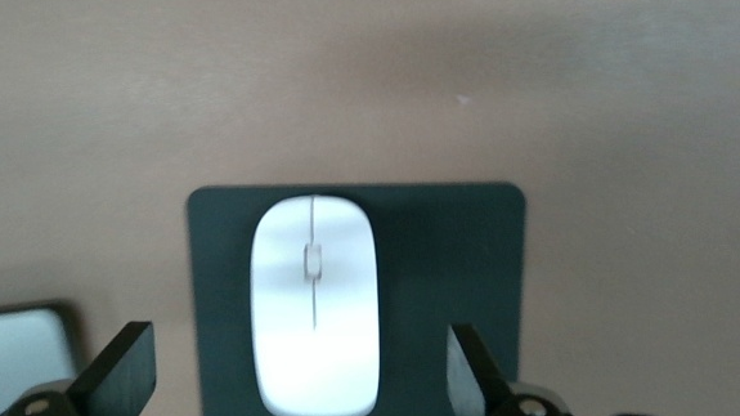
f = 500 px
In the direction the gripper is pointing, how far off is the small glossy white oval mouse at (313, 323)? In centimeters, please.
6.6 cm along the approach axis.
